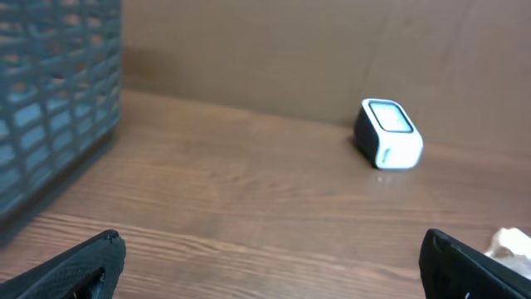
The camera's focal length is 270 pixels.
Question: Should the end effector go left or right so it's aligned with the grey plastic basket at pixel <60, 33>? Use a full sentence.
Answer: To reach the grey plastic basket at pixel <60, 33>, the hand has to go left.

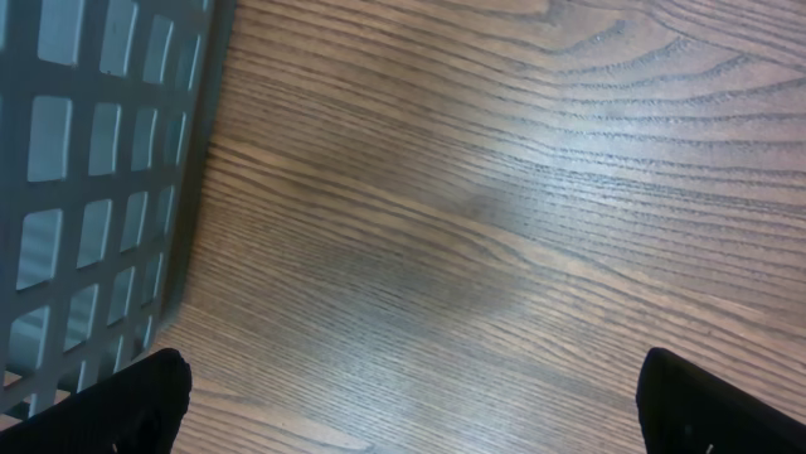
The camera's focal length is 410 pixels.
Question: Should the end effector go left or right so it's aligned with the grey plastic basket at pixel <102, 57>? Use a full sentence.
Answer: To reach the grey plastic basket at pixel <102, 57>, the hand has to go left.

